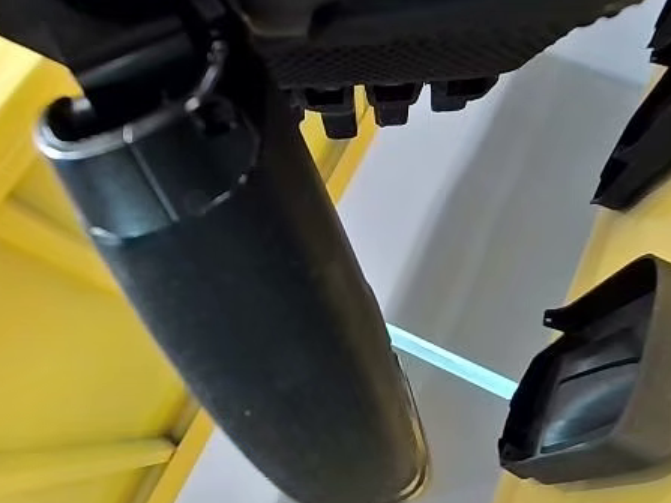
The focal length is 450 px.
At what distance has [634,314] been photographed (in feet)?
1.200

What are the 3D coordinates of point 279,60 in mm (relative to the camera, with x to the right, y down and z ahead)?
(-8, -27, 64)

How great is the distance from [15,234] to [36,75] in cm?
8.1

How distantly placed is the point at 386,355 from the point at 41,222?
0.787 feet

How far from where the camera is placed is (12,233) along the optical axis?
0.235 metres

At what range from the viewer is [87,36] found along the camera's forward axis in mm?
50

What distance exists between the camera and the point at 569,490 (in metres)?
0.397

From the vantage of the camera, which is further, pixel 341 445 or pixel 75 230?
pixel 75 230

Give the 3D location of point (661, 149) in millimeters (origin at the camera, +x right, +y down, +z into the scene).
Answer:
(335, -105, 457)

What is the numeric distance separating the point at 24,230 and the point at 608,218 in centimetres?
68.1

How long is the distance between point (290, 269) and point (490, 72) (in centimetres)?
4.3

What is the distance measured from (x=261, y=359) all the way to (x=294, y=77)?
0.042 meters

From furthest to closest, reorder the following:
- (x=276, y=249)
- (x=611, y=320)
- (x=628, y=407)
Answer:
(x=611, y=320)
(x=628, y=407)
(x=276, y=249)

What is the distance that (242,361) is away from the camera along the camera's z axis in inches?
2.51

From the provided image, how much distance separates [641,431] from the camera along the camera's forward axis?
25.7cm

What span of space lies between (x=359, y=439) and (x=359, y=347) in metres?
0.018

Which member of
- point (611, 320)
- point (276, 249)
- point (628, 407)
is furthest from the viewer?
point (611, 320)

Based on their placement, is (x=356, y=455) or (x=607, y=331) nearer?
(x=356, y=455)

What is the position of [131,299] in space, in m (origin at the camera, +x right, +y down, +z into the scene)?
(-0.028, 0.007, 0.063)

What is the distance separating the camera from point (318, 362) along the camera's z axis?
0.066 m

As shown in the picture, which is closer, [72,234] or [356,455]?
[356,455]

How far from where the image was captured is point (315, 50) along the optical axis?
61mm

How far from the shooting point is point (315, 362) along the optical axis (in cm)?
6.6
